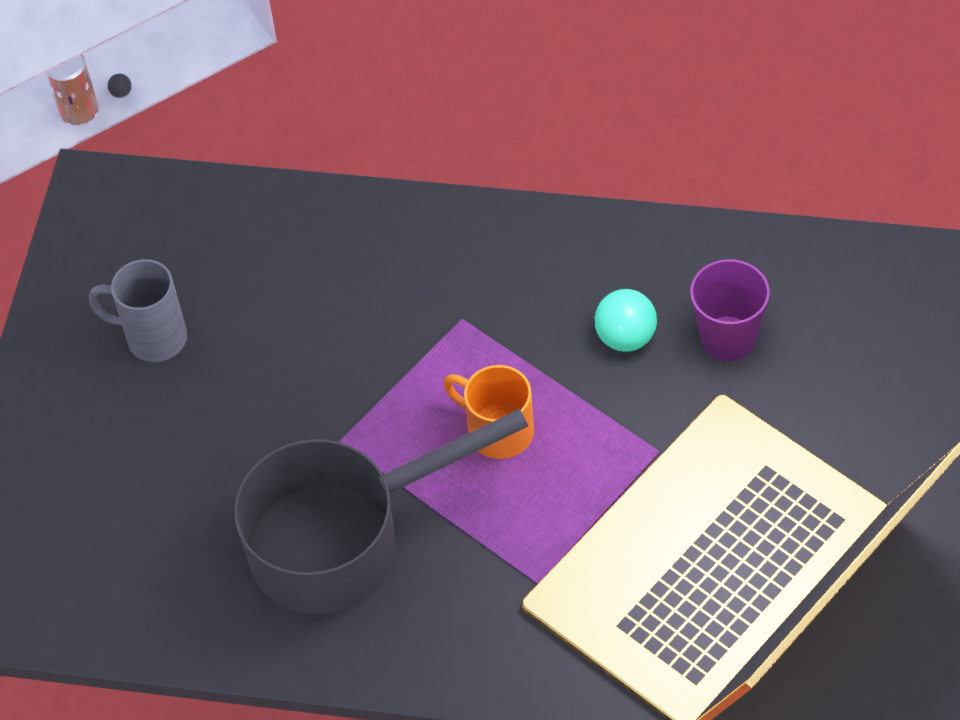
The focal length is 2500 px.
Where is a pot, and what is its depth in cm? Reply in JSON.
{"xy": [333, 517], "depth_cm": 280.6}
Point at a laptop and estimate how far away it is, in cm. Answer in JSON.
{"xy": [714, 562], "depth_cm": 273.6}
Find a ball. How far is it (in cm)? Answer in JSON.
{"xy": [625, 320], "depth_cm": 285.6}
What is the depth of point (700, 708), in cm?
264.2
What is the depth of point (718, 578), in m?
2.725
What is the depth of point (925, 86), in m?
4.040
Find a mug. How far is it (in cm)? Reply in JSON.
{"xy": [494, 403], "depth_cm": 287.2}
